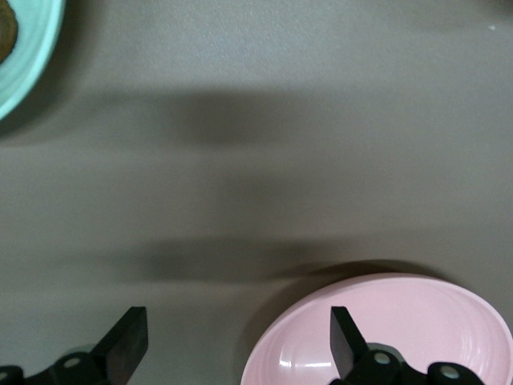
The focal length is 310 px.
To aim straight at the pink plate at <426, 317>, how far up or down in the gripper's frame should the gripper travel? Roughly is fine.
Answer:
3 cm down
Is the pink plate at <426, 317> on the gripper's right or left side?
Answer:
right
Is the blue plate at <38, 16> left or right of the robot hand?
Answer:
left
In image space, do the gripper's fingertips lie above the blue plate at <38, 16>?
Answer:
no
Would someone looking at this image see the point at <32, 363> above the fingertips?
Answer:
no
